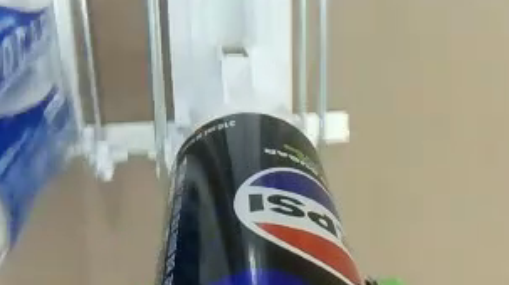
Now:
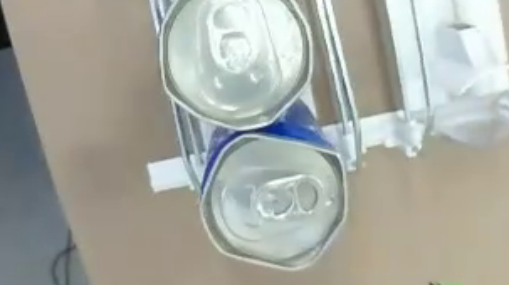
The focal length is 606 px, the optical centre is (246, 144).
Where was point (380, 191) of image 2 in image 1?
[141, 198]
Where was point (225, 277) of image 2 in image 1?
out of view
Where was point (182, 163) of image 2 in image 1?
out of view
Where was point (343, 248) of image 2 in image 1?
[101, 247]
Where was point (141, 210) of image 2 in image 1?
out of view
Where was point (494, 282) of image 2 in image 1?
out of view
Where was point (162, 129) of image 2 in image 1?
out of view
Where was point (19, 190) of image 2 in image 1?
out of view
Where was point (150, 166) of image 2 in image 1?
out of view
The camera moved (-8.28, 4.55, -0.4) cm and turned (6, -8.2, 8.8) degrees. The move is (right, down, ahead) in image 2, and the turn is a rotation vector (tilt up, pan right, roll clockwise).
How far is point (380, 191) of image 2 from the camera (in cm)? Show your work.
Match in image 1: (141, 198)
Lens distortion: small
Without the rotation = (141, 198) rotated by (-6, 8.2, -8.8) degrees = (242, 270)
Shift in x = 242 - 380 = -138 px
Pixels from centre = 242 - 246 = -4 px
Depth = (focal length * move right - pixels from centre * move ahead) / shift = (606 * (-8.28) - (-4) * (-0.4)) / (-138) = (-5017.68 - 1.6) / (-138) = -5019.28 / (-138) = 36.4 cm
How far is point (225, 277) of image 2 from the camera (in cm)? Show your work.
Match in image 1: out of view, so can't triangulate
Estimated depth ≈ 36.6 cm
